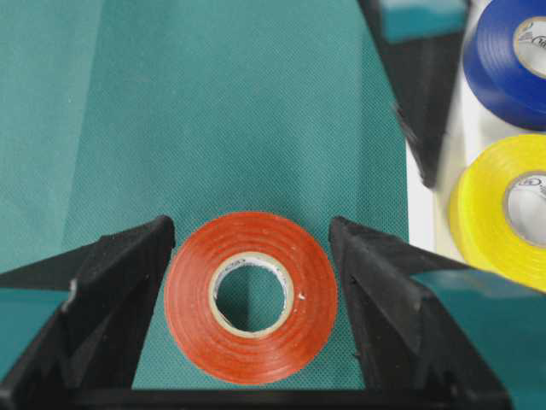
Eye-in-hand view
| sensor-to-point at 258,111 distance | 0.28 meters |
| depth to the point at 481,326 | 0.08 meters |
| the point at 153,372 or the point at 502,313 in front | The point at 502,313 |
